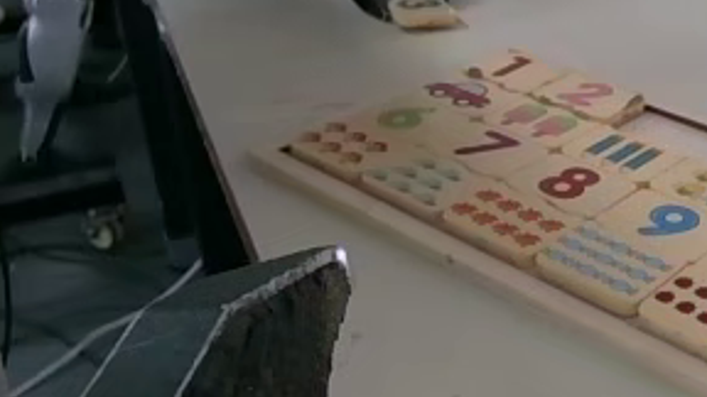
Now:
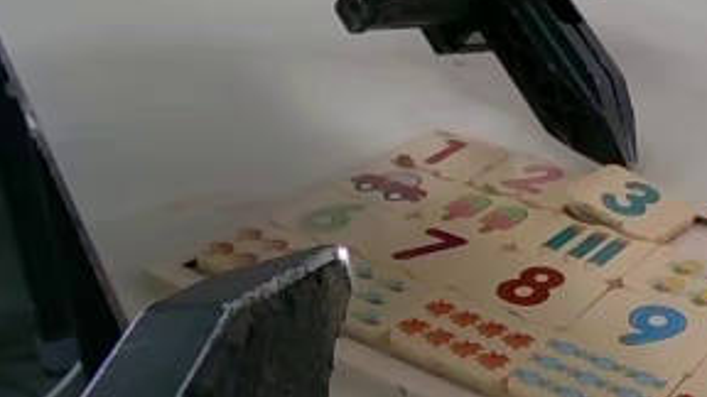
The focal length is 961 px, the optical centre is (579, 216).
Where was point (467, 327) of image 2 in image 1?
[509, 212]
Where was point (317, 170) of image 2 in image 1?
[400, 78]
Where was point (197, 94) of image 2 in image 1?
[303, 8]
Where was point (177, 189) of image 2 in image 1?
[280, 89]
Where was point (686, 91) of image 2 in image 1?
out of view
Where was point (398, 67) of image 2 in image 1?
out of view
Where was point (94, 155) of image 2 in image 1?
[212, 57]
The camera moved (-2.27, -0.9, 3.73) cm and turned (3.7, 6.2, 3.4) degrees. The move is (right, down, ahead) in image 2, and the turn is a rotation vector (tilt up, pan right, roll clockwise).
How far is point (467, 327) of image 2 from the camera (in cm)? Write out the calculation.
Match in image 1: (509, 212)
Lens distortion: small
Corrected for the turn = (509, 212) rotated by (-3.7, -6.2, -3.4) degrees = (405, 282)
Shift in x = 405 - 467 = -62 px
Pixels from centre = 405 - 579 = -174 px
Depth = (focal length · move right - pixels from centre · move ahead) / shift = (961 · (-2.27) - (-174) · 3.73) / (-62) = (-2181.47 - (-649.02)) / (-62) = -1532.45 / (-62) = 24.7 cm
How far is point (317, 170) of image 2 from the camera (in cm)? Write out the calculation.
Match in image 1: (400, 78)
Lens distortion: small
Corrected for the turn = (400, 78) rotated by (-3.7, -6.2, -3.4) degrees = (285, 152)
Shift in x = 285 - 317 = -32 px
Pixels from centre = 285 - 579 = -294 px
Depth = (focal length · move right - pixels from centre · move ahead) / shift = (961 · (-2.27) - (-294) · 3.73) / (-32) = (-2181.47 - (-1096.62)) / (-32) = -1084.85 / (-32) = 33.9 cm
